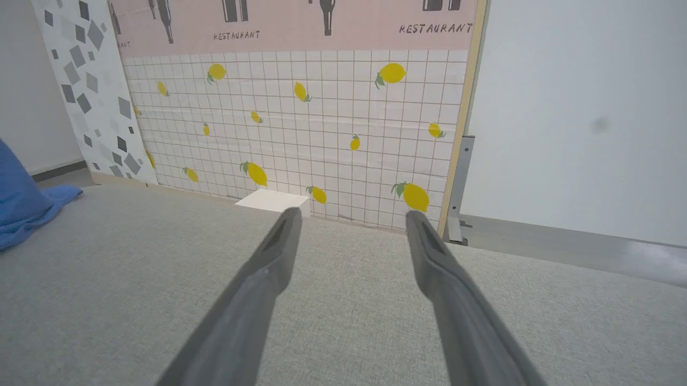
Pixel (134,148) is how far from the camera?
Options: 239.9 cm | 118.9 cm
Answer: 118.9 cm
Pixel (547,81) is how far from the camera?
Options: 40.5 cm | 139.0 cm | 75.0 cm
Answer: 75.0 cm
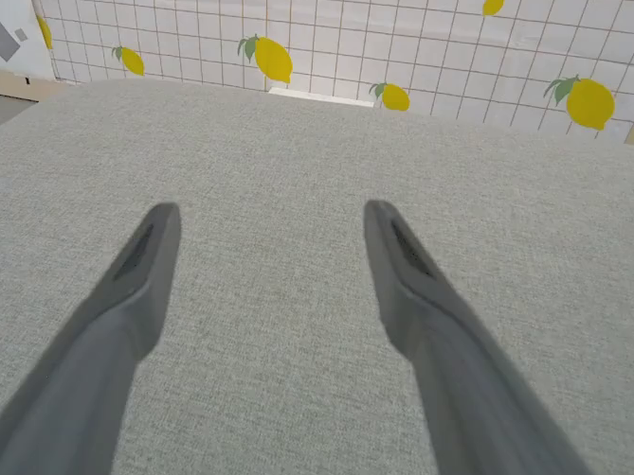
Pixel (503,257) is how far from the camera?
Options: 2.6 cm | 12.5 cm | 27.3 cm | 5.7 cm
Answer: 27.3 cm
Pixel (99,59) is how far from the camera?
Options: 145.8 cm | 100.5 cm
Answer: 100.5 cm
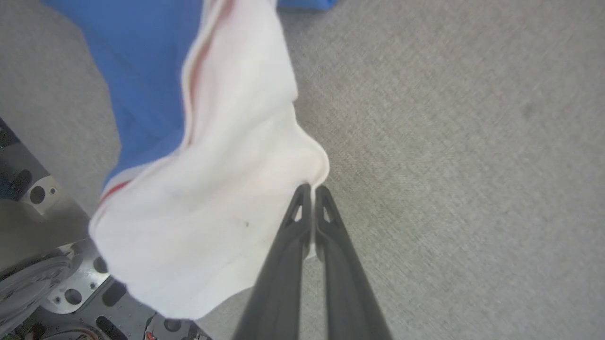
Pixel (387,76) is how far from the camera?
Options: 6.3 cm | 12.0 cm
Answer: 12.0 cm
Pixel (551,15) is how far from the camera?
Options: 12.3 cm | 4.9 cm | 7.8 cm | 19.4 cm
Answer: 12.3 cm
